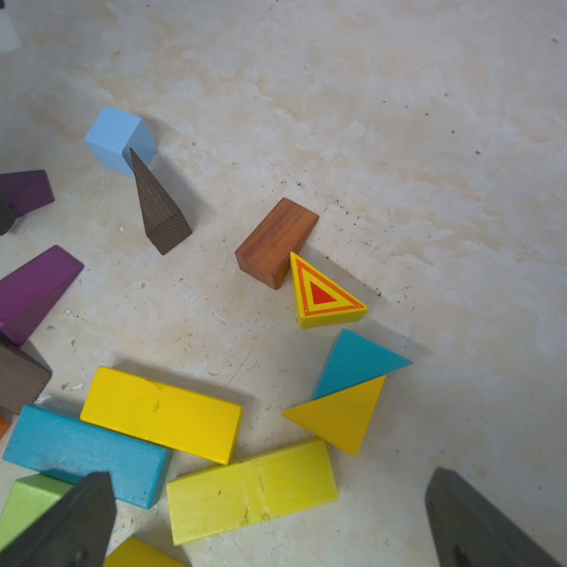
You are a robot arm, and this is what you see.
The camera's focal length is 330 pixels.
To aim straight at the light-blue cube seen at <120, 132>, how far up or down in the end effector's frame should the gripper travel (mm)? 77 millimetres up
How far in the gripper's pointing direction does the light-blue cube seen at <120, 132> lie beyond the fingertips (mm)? about 180 millimetres
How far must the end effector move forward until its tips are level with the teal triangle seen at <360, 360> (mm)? about 79 millimetres
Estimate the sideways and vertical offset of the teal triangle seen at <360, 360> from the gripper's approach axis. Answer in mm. 45 millimetres to the right / 22 millimetres down
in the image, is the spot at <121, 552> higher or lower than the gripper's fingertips lower
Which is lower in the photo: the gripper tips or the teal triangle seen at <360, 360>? the gripper tips
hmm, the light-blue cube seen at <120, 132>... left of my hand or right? left
